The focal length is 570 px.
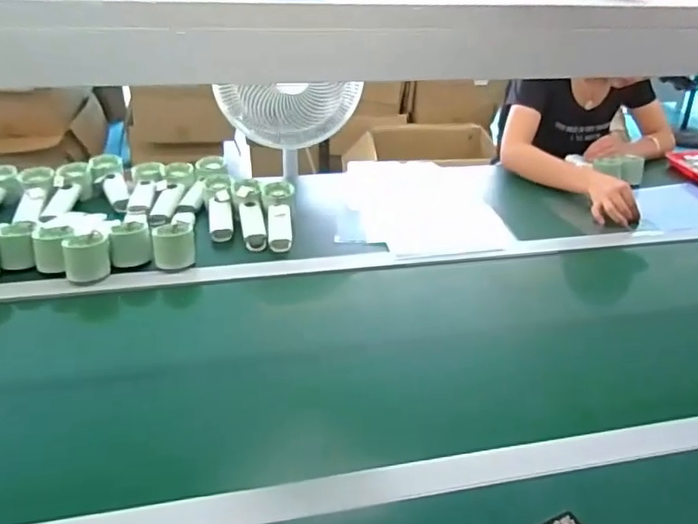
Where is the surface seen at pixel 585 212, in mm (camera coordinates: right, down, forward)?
(533, -112, 1236)

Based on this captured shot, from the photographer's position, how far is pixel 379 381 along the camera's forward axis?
1.196 metres

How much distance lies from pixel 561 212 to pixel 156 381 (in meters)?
0.891

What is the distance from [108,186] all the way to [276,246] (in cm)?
46.4

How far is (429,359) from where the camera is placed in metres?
1.207

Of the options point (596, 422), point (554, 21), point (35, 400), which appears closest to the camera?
point (35, 400)

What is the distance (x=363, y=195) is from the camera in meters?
1.451

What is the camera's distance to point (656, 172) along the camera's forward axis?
1.521 meters

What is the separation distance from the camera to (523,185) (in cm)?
137.0

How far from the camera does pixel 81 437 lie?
98.5 cm

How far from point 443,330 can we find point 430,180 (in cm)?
40.0

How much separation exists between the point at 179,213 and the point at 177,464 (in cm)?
46.0

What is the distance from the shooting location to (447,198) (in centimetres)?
135.5

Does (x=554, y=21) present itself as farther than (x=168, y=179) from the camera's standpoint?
Yes

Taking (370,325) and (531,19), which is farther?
(531,19)

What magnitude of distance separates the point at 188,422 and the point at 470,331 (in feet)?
1.869

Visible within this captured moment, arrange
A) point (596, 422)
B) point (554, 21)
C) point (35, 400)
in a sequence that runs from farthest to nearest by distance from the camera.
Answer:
point (554, 21) → point (596, 422) → point (35, 400)

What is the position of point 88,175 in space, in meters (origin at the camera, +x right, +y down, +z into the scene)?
(-0.560, -0.191, 1.272)

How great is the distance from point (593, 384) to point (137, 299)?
91.1 cm

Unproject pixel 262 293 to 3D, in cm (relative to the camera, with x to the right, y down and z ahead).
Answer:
(-15.8, 5.5, 109.4)

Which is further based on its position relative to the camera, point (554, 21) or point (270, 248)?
point (554, 21)

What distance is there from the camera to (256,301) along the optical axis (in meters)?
1.096

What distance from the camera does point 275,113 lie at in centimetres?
139.6
